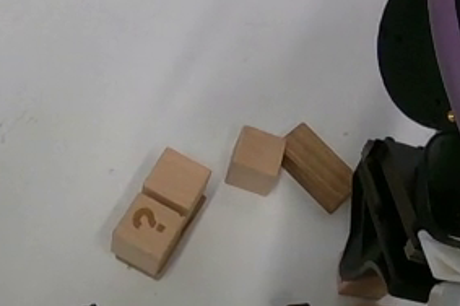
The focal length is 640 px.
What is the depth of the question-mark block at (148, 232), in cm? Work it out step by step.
Physical size ≈ 3.9 cm
Edge pixels: (131, 264), (164, 205)
Size in the image = √((164 − 131)² + (264 − 205)²) = 68 px
Distance = focal length × physical size / size in the image = 640 × 3.9 / 68 = 36.7 cm
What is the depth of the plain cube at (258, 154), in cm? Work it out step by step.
Physical size ≈ 3.8 cm
Edge pixels: (247, 188), (266, 133)
Size in the image = √((266 − 247)² + (188 − 133)²) = 58 px
Distance = focal length × physical size / size in the image = 640 × 3.8 / 58 = 41.9 cm
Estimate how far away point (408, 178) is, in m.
0.311
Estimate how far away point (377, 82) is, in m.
0.492
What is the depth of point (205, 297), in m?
0.391
